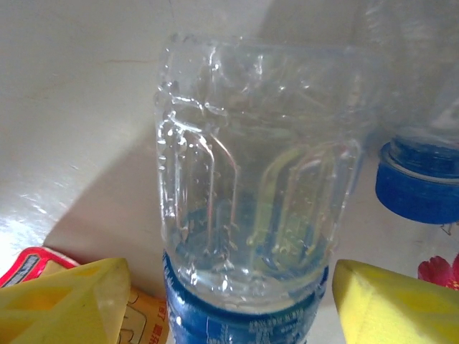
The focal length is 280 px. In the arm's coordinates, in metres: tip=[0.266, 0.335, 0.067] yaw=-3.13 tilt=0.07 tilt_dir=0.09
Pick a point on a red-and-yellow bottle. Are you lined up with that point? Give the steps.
Red-and-yellow bottle: at (29, 269)
Spot straight below the gripper: (232, 272)
Error right in the picture ≈ -0.106 m
Error up in the picture ≈ -0.038 m
Picture right, in the arm's axes = (cos(yaw), sin(yaw)) = (cos(-3.13), sin(-3.13)) = (-1.000, -0.012)
Picture up, in the arm's axes = (-sin(yaw), cos(yaw)) = (0.012, -1.000)
Move = error right × picture right + error up × picture up = -0.106 × (-1.000, -0.012) + (-0.038) × (0.012, -1.000) = (0.106, 0.039) m
New position = tip + move = (0.266, 0.335) + (0.106, 0.039) = (0.372, 0.374) m
Length of the move = √(0.106² + 0.039²) = 0.113 m
Lined up (within 0.02 m)? 0.113 ≥ 0.02, so no
